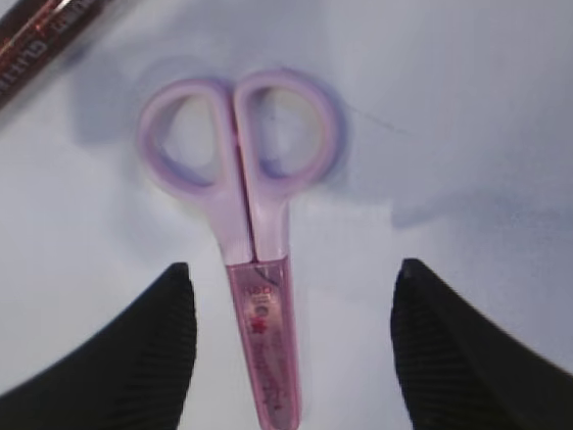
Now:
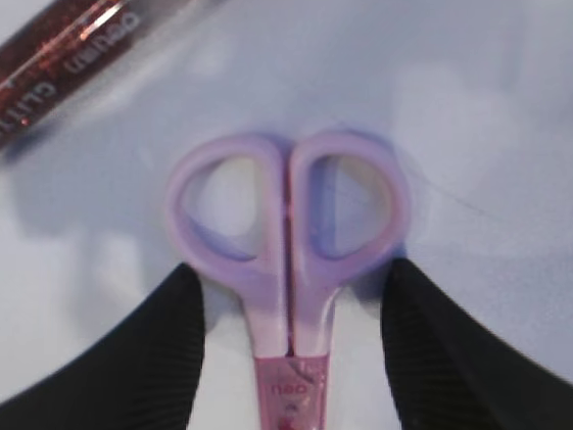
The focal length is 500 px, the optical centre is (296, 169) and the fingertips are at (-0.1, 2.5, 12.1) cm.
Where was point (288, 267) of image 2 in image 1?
[243, 187]
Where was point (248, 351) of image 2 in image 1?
[220, 261]
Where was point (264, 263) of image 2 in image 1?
[223, 185]
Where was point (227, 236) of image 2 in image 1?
[192, 167]
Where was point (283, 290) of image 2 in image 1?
[241, 206]
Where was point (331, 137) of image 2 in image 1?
[264, 73]
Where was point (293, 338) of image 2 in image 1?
[255, 246]
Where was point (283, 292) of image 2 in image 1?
[242, 207]
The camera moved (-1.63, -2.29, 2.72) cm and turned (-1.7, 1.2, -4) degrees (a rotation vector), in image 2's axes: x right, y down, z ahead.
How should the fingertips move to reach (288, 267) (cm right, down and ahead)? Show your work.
Same point in image 1: (243, 187)
Lens distortion: small
Without the rotation = (243, 187) rotated by (1.7, -1.2, 4) degrees = (232, 168)
Parallax in y = 168 − 267 = -99 px
Pixels from centre = 168 − 169 = -1 px
Depth = (focal length × move down − pixels from centre × move ahead) / parallax = (500 × (-2.29) − (-1) × 2.72) / (-99) = (-1145 − (-2.72)) / (-99) = -1142.28 / (-99) = 11.5 cm
Right of the camera = (x − centre x) × depth / focal length = (288 − 296) × 11.5 / 500 = -0.2 cm
Down from the camera = (y − centre y) × depth / focal length = (267 − 169) × 11.5 / 500 = 2.3 cm
From the fingertips = (right, down, depth) − fingertips = (-0.2, 2.3, 11.5) − (-0.1, 2.5, 12.1) = (-0.1, -0.2, -0.6) cm
Between the fingers? yes
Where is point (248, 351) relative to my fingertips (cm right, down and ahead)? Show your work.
Same point in image 1: (220, 261)
Lens distortion: small
Without the rotation = (220, 261) rotated by (1.7, -1.2, 4) degrees = (204, 240)
Parallax in y = 240 − 351 = -111 px
Pixels from centre = 240 − 169 = 71 px
Depth = (focal length × move down − pixels from centre × move ahead) / parallax = (500 × (-2.29) − 71 × 2.72) / (-111) = (-1145 − 193.12) / (-111) = -1338.12 / (-111) = 12.1 cm
Right of the camera = (x − centre x) × depth / focal length = (248 − 296) × 12.1 / 500 = -1.2 cm
Down from the camera = (y − centre y) × depth / focal length = (351 − 169) × 12.1 / 500 = 4.4 cm
From the fingertips = (right, down, depth) − fingertips = (-1.2, 4.4, 12.1) − (-0.1, 2.5, 12.1) = (-1.1, 1.9, 0.0) cm
Between the fingers? maybe
